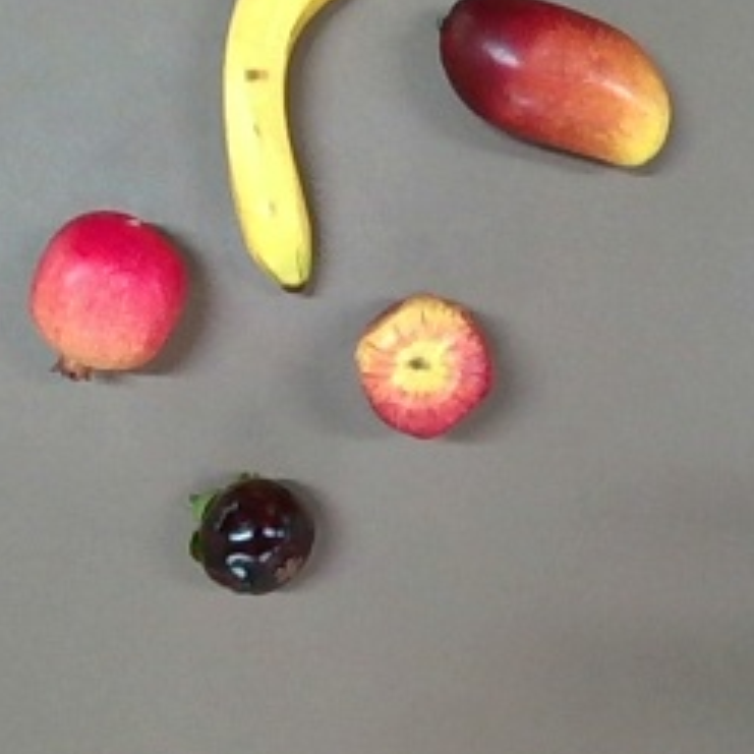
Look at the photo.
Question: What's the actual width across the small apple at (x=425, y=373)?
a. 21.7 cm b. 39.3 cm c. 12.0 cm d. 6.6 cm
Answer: d

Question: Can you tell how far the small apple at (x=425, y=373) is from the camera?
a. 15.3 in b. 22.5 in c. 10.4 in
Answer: b

